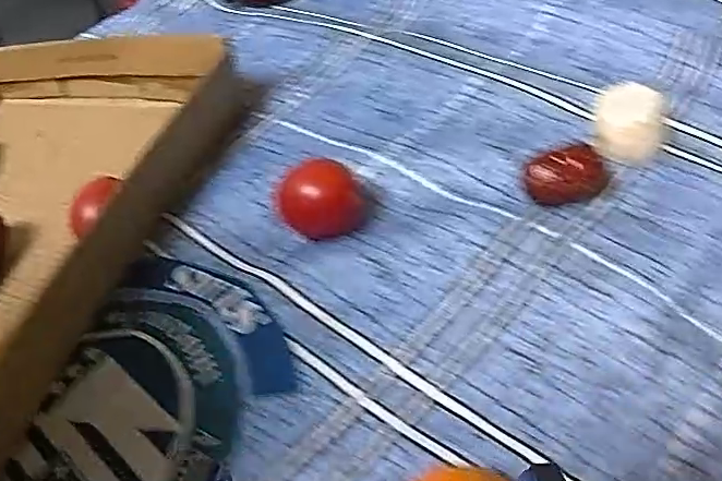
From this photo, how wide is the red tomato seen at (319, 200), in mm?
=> ~30 mm
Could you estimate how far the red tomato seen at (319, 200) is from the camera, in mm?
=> ~235 mm
